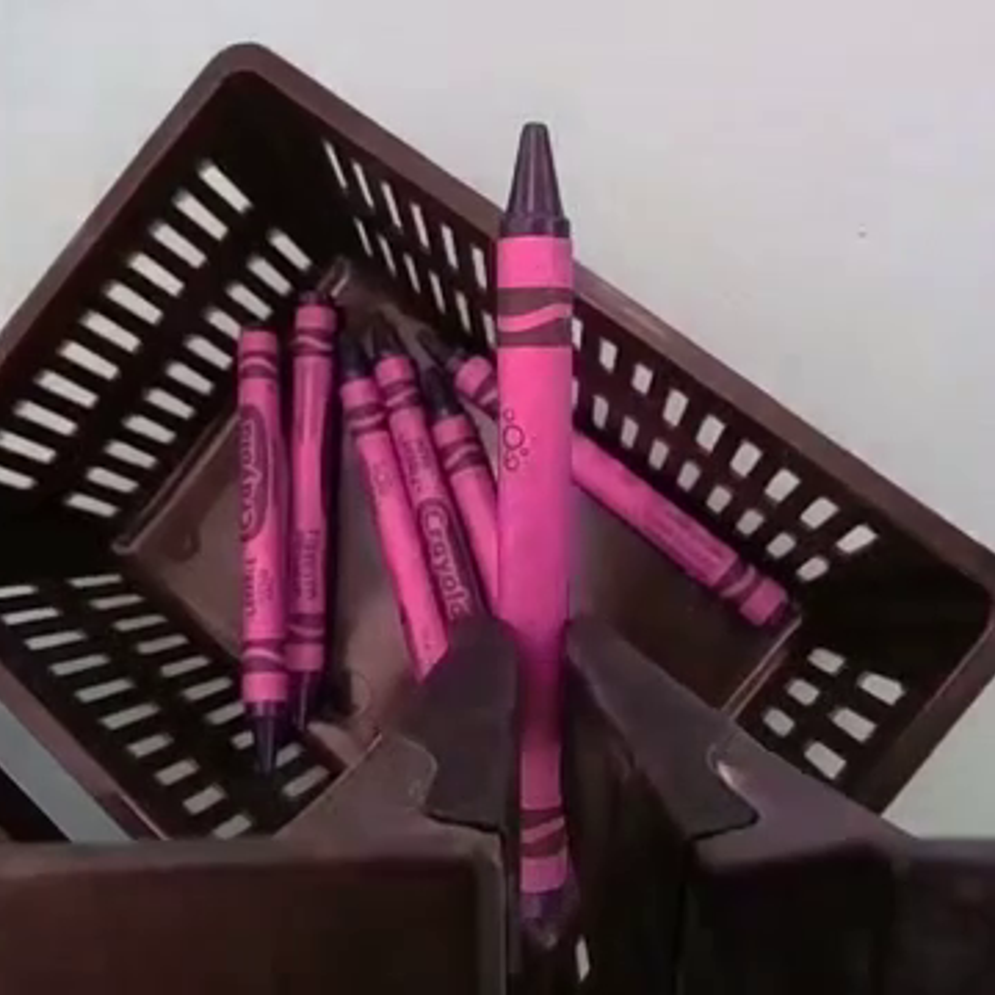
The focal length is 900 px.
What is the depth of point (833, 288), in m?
0.162
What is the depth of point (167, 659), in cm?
17.2
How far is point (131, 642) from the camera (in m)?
0.169
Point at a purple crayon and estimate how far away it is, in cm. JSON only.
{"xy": [261, 349], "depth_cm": 17.3}
